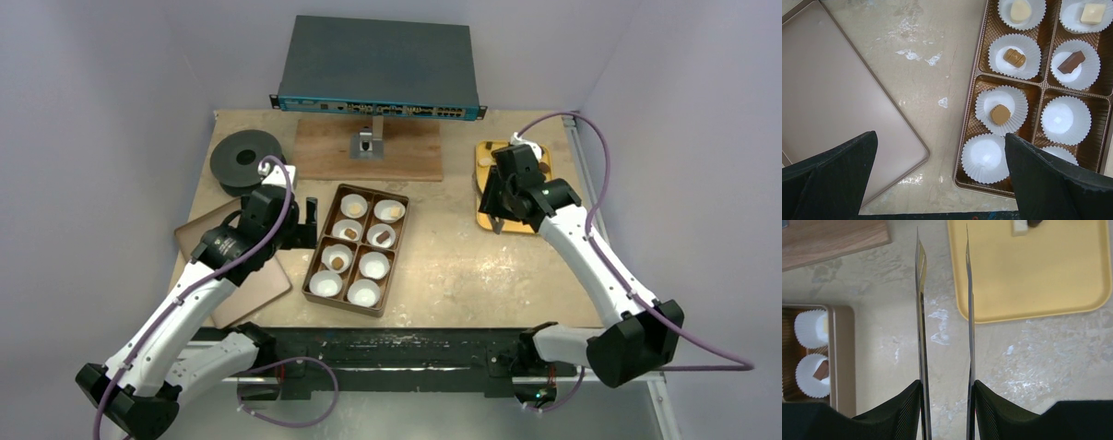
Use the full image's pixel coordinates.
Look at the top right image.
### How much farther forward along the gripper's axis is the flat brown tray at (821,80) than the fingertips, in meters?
0.178 meters

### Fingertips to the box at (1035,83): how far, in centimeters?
19.8 centimeters

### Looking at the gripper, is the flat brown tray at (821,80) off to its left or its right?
Left

